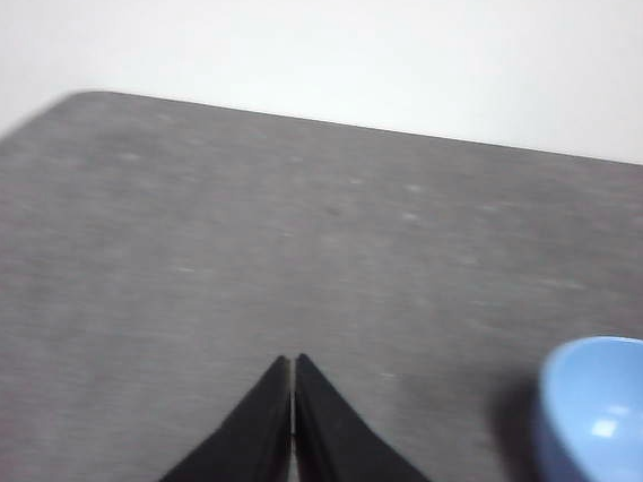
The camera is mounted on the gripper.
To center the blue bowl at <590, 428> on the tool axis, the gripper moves 16.4 centimetres right and 12.3 centimetres down.
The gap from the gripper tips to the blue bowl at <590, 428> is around 24.1 centimetres.
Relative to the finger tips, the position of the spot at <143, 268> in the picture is higher.
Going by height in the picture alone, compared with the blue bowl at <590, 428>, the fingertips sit higher.
